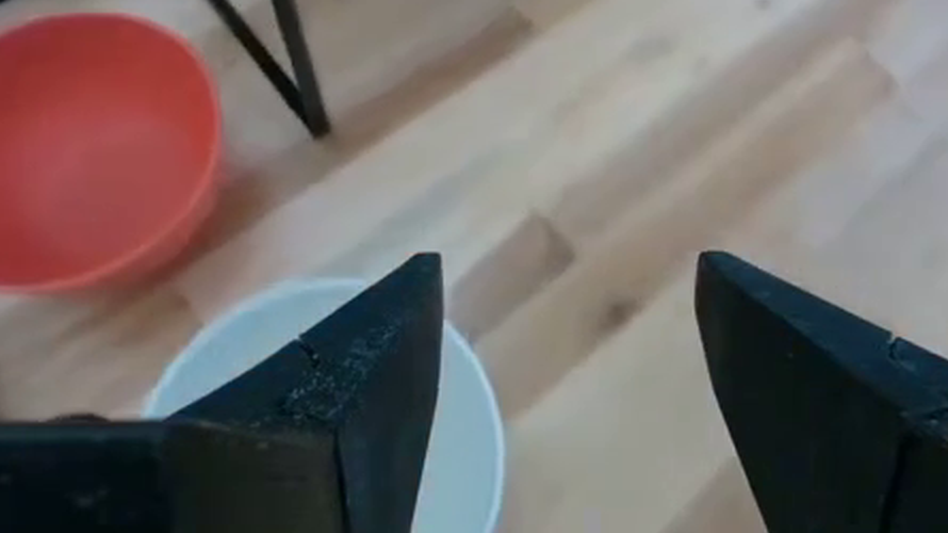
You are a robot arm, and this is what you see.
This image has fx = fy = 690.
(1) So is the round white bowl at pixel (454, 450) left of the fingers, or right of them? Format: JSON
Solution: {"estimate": "left"}
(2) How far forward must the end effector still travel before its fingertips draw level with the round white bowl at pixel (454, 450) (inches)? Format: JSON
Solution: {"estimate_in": 6.2}
